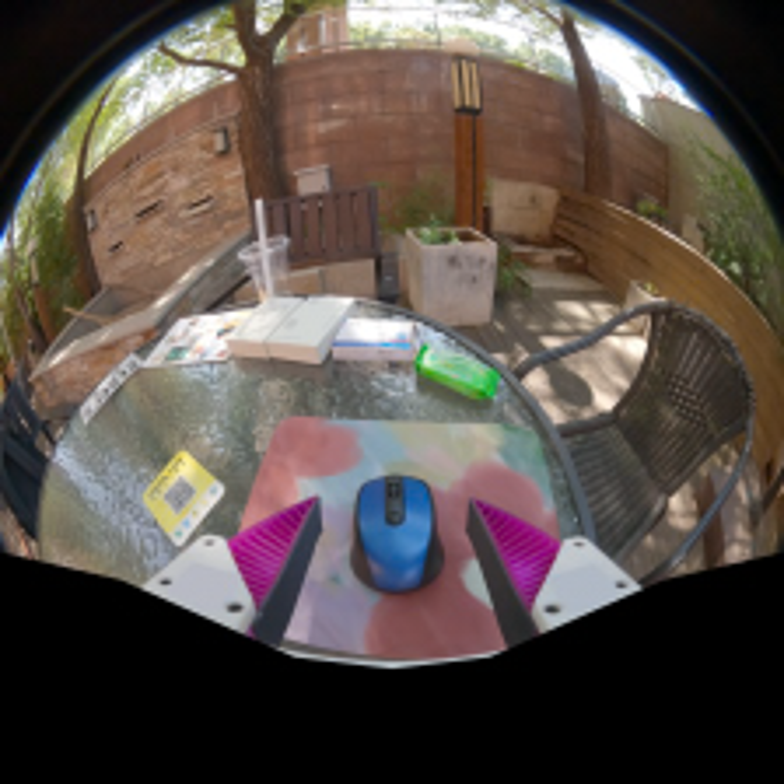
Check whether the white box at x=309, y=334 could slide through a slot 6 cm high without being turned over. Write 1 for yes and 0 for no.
1
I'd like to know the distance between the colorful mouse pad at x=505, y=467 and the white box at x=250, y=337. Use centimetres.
33.9 cm
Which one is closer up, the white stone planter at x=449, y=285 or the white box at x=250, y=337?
the white box
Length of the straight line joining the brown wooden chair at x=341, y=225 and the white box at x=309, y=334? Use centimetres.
80.3 cm
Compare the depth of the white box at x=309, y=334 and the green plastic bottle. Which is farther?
the white box
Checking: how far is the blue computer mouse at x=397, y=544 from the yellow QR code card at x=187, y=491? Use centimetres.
21.3 cm
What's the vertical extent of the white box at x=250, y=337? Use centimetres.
2.9 cm
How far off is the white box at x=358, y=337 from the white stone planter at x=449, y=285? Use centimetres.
133.6 cm
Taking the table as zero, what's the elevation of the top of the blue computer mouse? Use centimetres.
3.8 cm
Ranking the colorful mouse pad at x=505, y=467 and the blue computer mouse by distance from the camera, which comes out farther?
the colorful mouse pad
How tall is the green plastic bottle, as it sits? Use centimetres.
2.0 cm
